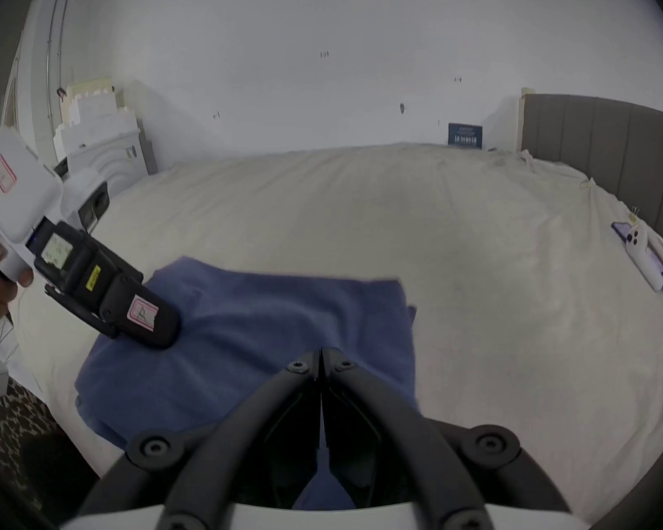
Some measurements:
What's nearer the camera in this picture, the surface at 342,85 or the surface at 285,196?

the surface at 285,196

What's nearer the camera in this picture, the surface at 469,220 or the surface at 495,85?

the surface at 469,220

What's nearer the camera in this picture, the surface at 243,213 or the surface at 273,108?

the surface at 243,213

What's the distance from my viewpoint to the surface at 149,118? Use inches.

42.0 inches

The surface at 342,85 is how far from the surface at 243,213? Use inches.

35.2 inches

